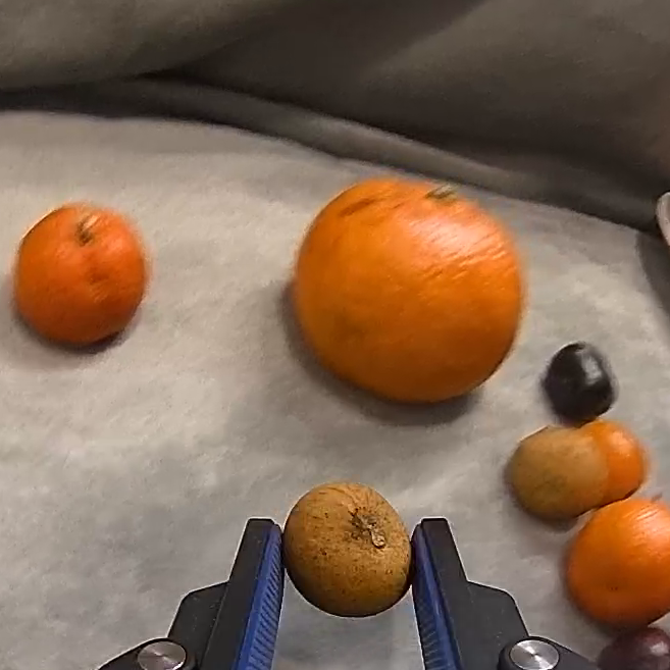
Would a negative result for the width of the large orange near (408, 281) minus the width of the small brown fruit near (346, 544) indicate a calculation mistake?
yes
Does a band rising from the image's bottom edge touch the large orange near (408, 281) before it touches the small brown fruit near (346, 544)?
no
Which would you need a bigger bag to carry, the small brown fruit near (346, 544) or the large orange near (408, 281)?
the large orange
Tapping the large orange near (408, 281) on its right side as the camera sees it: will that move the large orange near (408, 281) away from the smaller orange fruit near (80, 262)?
no
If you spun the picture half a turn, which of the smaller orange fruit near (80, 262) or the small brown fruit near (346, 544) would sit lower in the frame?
the smaller orange fruit
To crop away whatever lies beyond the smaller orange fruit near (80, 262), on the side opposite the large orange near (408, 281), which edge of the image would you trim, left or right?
left
